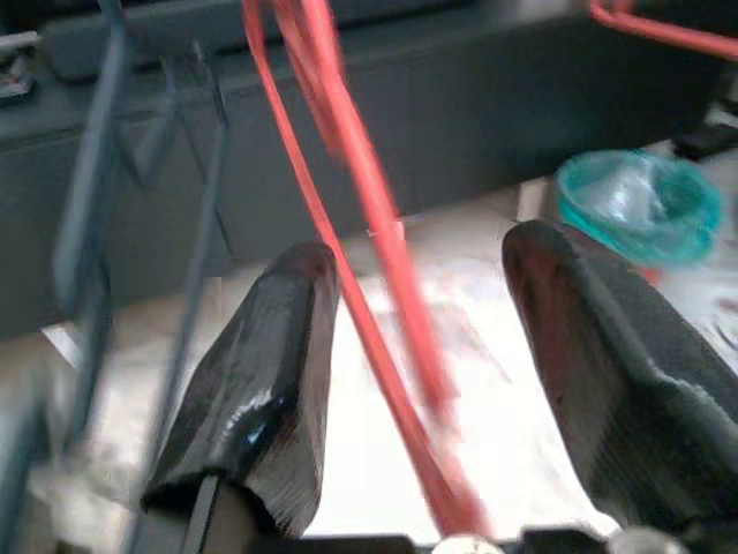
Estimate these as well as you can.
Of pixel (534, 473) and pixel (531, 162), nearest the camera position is pixel (534, 473).
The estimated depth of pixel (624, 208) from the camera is 90.4 centimeters.
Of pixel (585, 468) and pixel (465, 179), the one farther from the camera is pixel (465, 179).
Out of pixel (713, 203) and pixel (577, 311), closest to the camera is pixel (577, 311).
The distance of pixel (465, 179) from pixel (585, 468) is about 85.8 centimeters.
